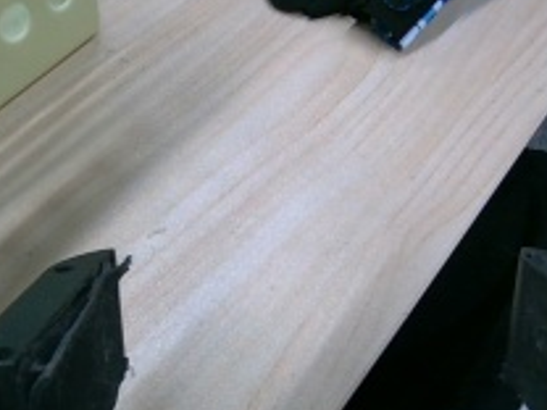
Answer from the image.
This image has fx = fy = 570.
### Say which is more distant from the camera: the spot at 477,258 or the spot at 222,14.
The spot at 477,258

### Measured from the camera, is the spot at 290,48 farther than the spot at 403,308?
Yes

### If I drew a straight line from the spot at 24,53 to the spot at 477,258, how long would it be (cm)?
19.3 centimetres

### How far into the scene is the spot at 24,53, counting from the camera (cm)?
14.7 centimetres

